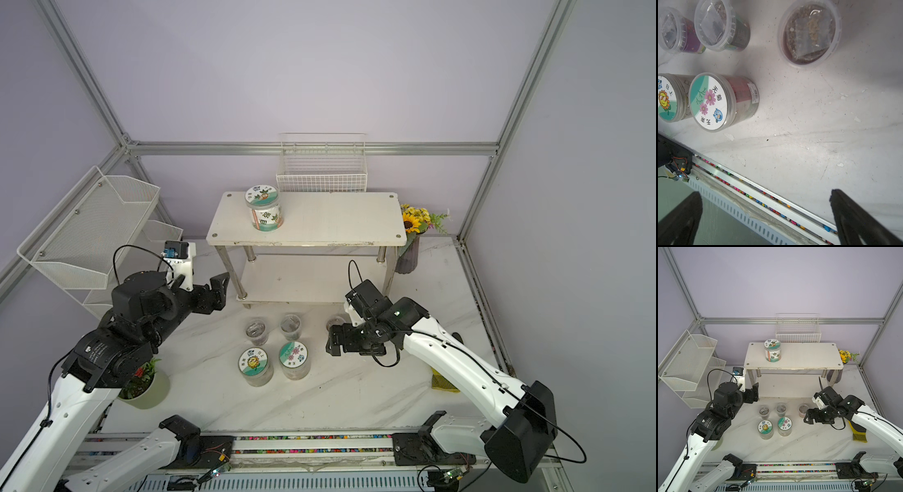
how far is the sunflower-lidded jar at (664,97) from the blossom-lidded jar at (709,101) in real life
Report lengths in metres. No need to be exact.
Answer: 0.11 m
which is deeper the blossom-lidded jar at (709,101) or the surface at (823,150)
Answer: The surface at (823,150)
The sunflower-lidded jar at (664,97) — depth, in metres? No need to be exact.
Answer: 0.22 m
